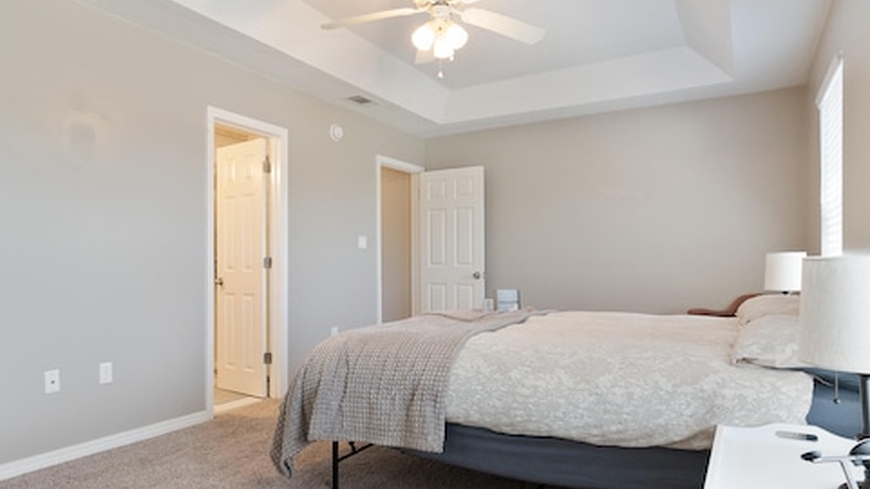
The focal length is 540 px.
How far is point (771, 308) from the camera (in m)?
2.412
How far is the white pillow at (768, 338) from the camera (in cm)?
180.8
